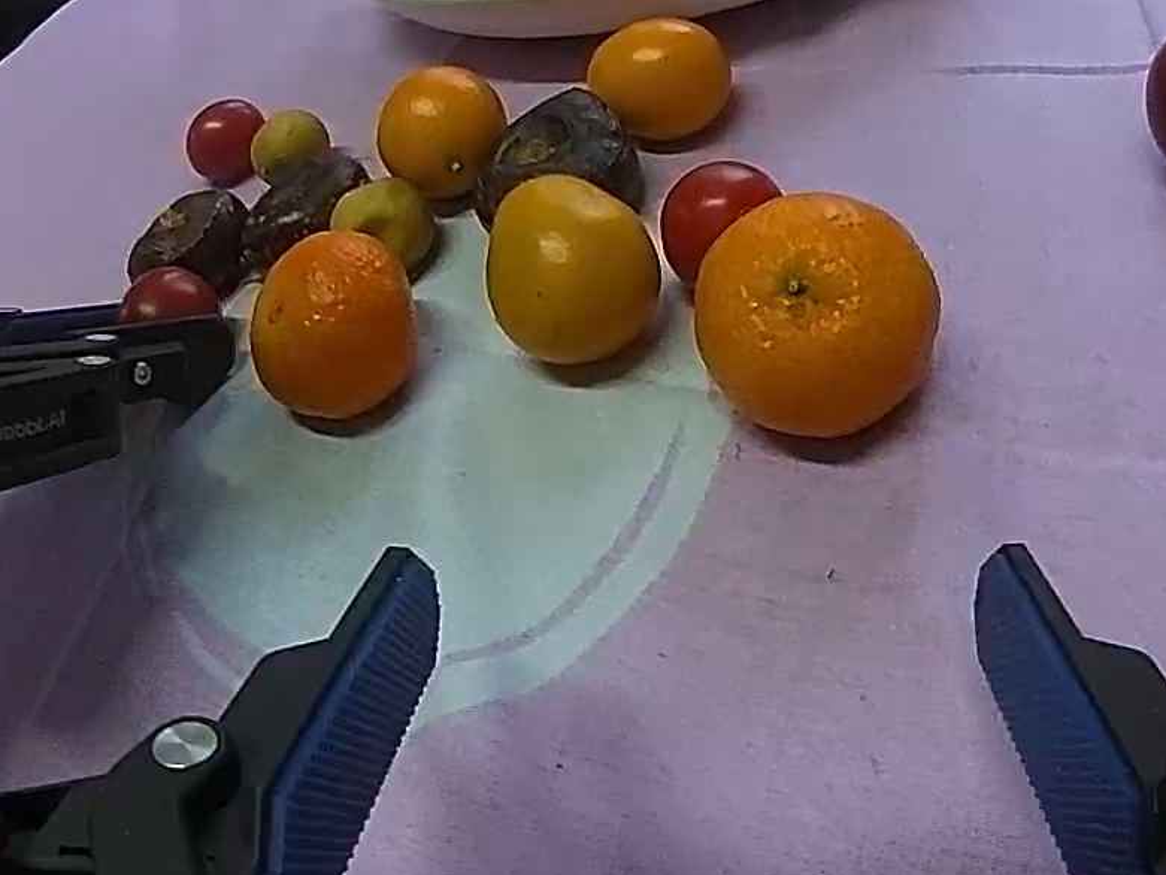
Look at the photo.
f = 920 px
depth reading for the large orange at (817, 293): 6 inches.
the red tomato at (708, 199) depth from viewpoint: 8 inches.
